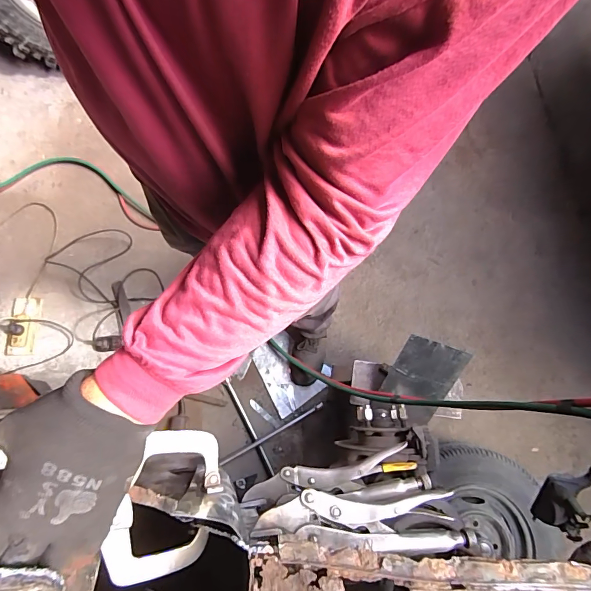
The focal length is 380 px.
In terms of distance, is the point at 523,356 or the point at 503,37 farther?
the point at 523,356

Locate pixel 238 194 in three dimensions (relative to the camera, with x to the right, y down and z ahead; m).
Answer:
(-0.062, -0.110, 0.409)

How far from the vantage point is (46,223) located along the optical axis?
4.836 ft

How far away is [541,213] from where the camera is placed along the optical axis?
1.620m

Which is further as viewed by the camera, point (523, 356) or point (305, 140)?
point (523, 356)

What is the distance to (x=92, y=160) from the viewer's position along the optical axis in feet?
5.075

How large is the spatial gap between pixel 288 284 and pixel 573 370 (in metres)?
1.570

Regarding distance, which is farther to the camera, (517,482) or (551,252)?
(551,252)

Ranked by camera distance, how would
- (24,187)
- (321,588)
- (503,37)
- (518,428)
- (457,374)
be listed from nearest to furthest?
(503,37), (321,588), (457,374), (518,428), (24,187)

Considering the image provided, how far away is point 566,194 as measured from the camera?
175.3 cm

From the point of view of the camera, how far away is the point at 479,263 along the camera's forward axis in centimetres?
148.6

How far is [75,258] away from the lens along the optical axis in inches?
55.97

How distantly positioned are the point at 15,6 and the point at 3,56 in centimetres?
45.6

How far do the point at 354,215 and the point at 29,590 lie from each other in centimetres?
34.7

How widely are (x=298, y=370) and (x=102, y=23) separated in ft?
3.646

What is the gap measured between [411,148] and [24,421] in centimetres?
34.9

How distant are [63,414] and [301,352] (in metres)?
1.038

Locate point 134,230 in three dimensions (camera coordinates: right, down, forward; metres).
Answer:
(-0.625, -0.252, 1.458)

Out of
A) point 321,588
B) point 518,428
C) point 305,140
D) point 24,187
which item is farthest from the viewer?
point 24,187

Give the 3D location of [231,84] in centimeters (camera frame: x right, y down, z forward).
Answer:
(-4.5, -14.9, 26.5)

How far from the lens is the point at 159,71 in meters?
0.274

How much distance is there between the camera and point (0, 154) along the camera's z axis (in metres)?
1.569

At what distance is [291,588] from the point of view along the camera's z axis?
29.9 cm
